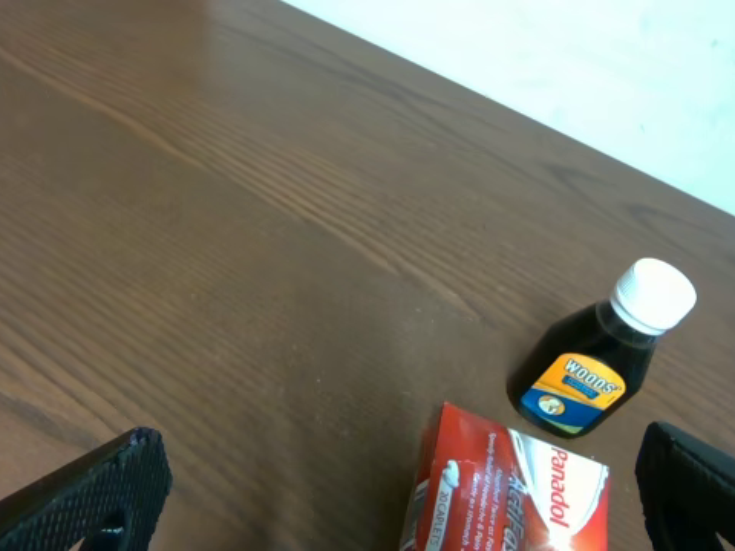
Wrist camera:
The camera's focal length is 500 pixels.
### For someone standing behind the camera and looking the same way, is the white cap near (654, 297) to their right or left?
right

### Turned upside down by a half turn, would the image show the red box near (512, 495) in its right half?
no

